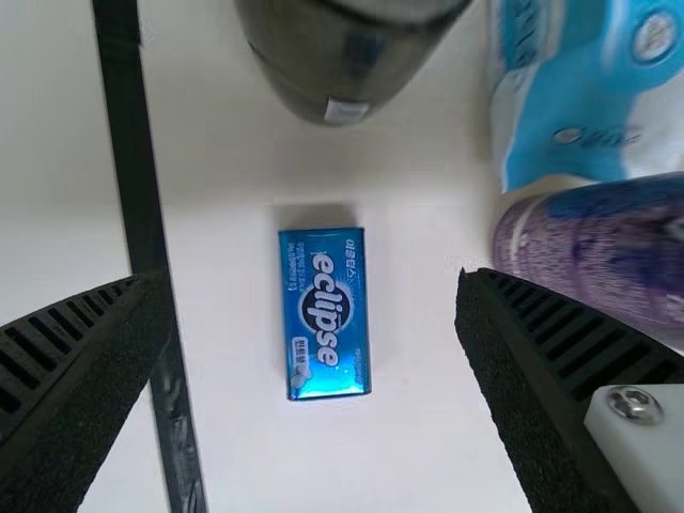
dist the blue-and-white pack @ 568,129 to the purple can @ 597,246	6.5 centimetres.
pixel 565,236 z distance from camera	16.1 centimetres.
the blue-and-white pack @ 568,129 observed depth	18.2 centimetres.
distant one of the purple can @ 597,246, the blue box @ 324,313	The blue box.
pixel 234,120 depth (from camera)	20.2 centimetres.
